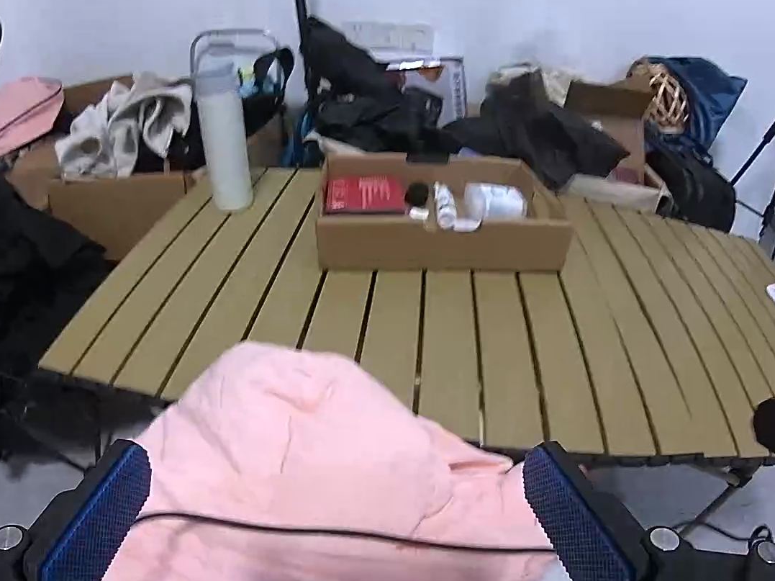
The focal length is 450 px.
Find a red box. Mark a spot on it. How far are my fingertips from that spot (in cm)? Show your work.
Where the fingertips would meet: pixel (333, 432), depth: about 13.1 cm
Red box: pixel (364, 194), depth: about 59.6 cm
Ahead = object depth - fingertip depth = 59.6 - 13.1 = 46.5 cm
Right of the fingertips: about 4.1 cm
Down from the fingertips: about -20.2 cm
Straight-line distance = sqrt(ahead^2 + right^2 + down^2) = sqrt(46.5^2 + 4.1^2 + (-20.2)^2) = 50.9 cm
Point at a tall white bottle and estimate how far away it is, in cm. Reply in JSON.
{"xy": [225, 146], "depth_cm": 58.6}
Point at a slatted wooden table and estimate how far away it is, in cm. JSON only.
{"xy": [555, 333], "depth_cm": 43.3}
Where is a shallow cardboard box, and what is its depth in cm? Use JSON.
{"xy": [443, 245], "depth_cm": 49.1}
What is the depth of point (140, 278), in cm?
53.2
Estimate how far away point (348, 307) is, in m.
0.476
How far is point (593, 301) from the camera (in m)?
0.472
